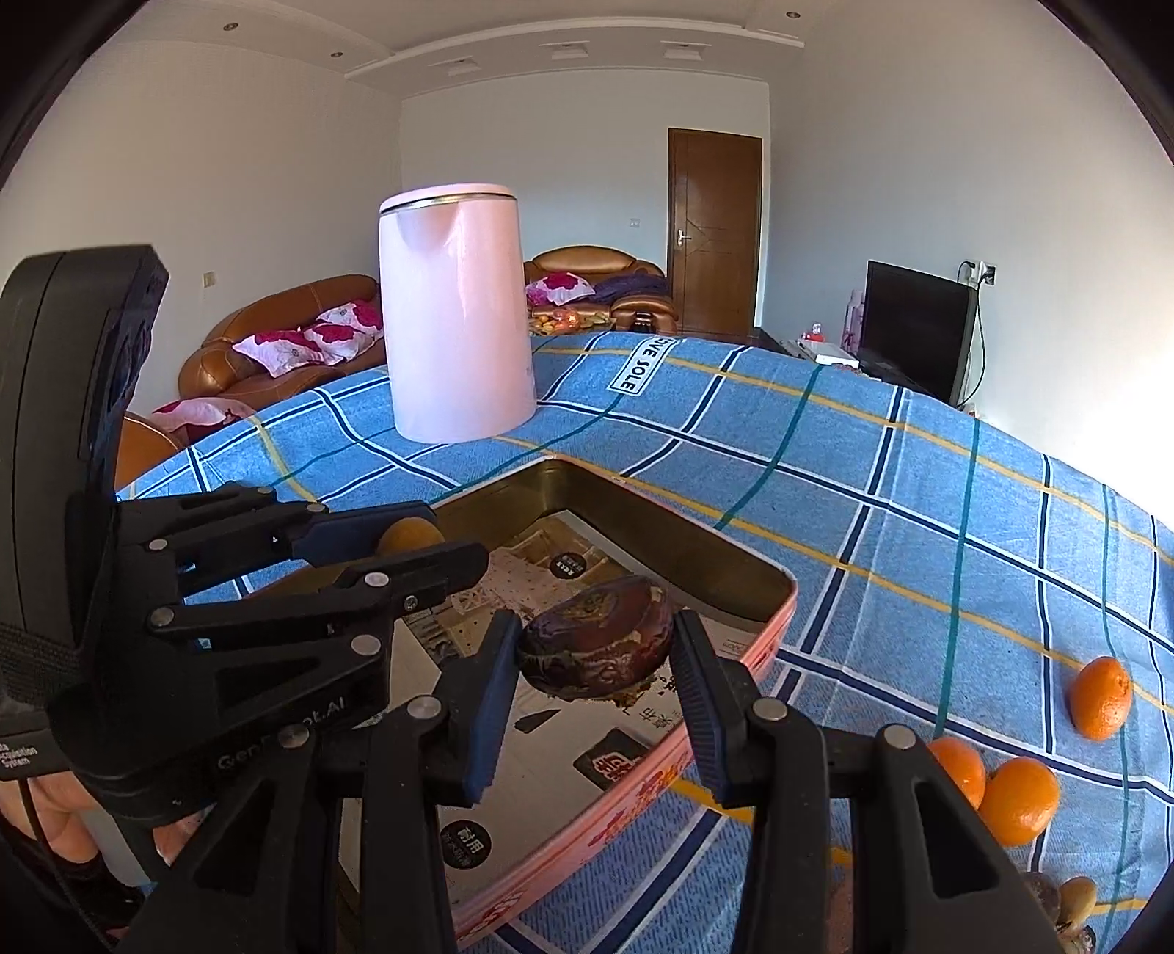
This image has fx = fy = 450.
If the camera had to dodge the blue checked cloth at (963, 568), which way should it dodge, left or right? Left
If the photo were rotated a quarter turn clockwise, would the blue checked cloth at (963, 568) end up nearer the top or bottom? Bottom
